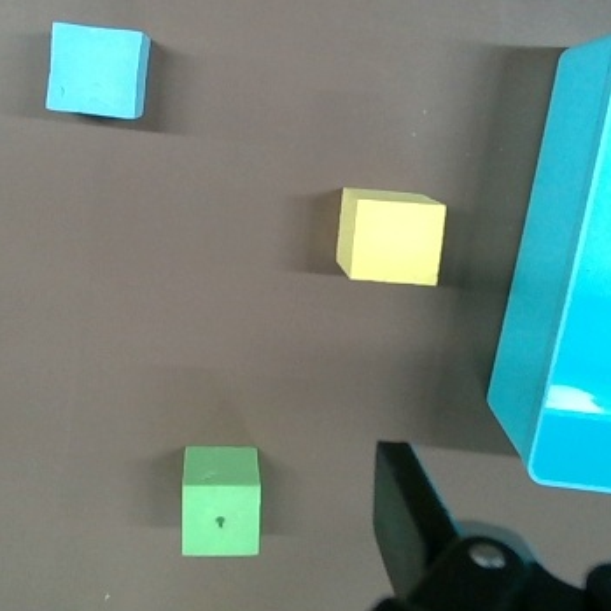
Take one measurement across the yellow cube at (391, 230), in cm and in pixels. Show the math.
Physical span: about 6.3 cm
Endpoints: (386, 281), (395, 193)
Span in pixels = sqrt((395 - 386)^2 + (281 - 193)^2) = 88 px
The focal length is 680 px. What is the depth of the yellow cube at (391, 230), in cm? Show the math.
Distance = focal length * physical span / span in pixels = 680 * 6.3 / 88 = 48.7 cm
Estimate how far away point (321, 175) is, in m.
0.541
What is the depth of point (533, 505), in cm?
59.3
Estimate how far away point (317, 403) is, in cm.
57.3
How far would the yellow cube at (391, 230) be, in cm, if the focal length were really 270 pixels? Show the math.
Distance = focal length * physical span / span in pixels = 270 * 6.3 / 88 = 19.3 cm
